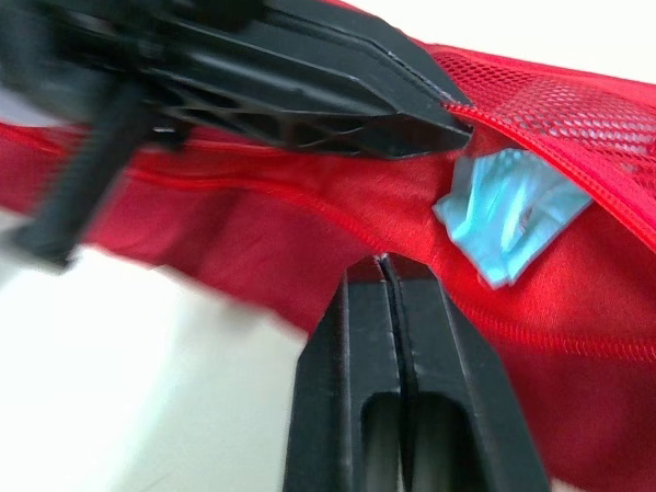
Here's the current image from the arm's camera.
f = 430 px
Between pixel 246,43 and the light blue packet seen at 509,207, the one that comes first in depth is pixel 246,43.
Of the two, pixel 380,103 and pixel 234,266, the one nearest the camera is pixel 380,103.
Along the camera's viewing axis, pixel 472,328 is 2.6 inches out.
In terms of distance to the camera, between pixel 198,270 and pixel 277,133 the larger belongs to pixel 198,270.
